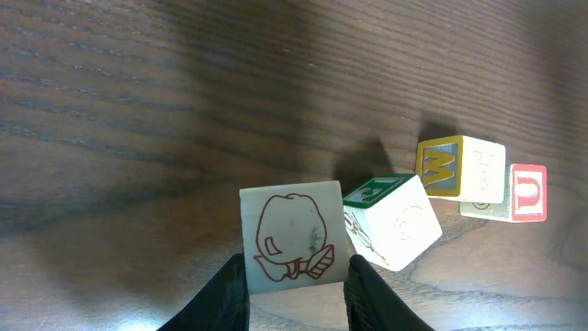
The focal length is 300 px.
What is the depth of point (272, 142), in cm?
13.4
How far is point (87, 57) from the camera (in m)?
0.108
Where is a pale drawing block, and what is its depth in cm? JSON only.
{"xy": [460, 160], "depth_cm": 13.9}
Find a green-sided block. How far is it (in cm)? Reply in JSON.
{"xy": [372, 191], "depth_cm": 13.2}
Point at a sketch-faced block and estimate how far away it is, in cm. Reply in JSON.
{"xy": [392, 226], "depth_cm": 12.1}
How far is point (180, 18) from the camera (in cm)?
12.1
